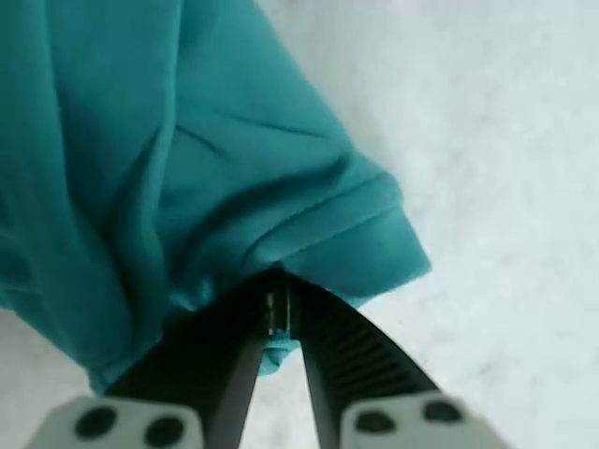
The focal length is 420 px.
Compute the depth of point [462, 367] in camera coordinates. Along the camera's viewing axis, point [462, 367] is 13.2 centimetres out.
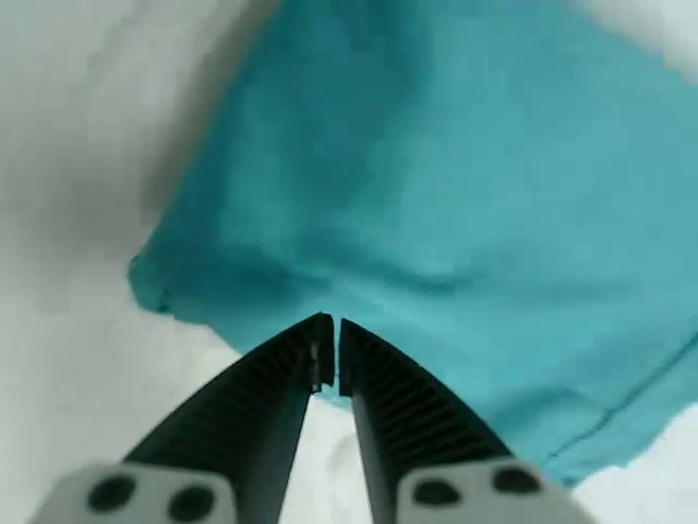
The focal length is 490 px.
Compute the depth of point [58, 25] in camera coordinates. Along the camera's viewing axis, point [58, 25] is 15.2 centimetres out.
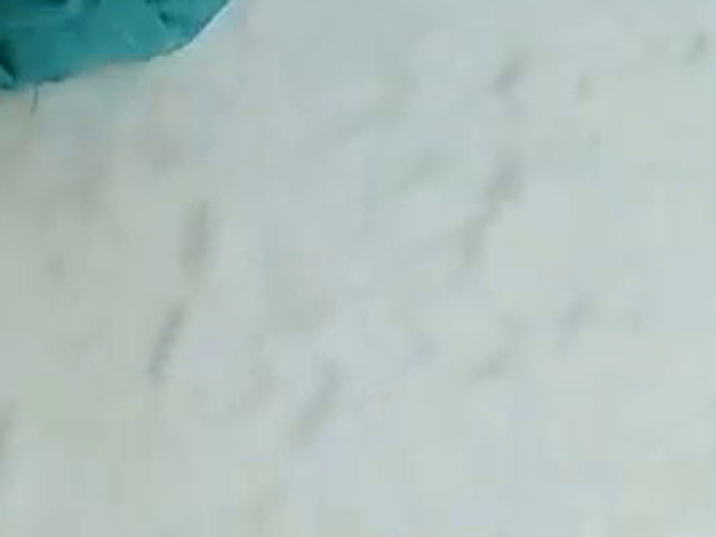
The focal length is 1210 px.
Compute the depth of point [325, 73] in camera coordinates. Along the camera's viewing axis, point [325, 73] is 25.0 centimetres out.
